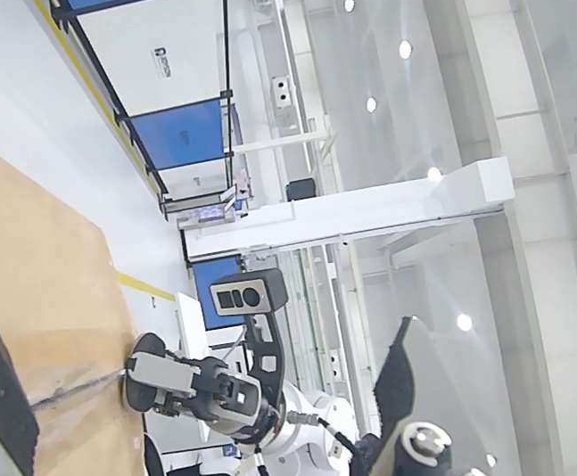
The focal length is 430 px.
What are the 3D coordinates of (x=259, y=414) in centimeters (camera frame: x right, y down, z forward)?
(-2.1, 14.6, 34.1)

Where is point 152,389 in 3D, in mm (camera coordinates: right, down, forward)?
(-95, 108, 284)

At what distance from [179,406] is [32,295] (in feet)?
0.52

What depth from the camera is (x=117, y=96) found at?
3.74m

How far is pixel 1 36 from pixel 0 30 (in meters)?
0.02

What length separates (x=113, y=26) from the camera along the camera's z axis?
295.3 cm

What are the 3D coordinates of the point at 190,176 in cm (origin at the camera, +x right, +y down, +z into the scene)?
(-134.2, -87.4, 596.9)

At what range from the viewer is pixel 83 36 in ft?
9.69

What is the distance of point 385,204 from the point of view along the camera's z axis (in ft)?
25.24

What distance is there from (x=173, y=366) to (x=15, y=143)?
2.01 meters

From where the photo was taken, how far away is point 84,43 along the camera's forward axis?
3.02 meters

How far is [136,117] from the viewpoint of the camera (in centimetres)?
414.9

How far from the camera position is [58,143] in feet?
7.90

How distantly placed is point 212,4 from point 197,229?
15.493 ft

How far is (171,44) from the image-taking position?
3299 millimetres

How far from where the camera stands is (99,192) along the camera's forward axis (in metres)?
3.11
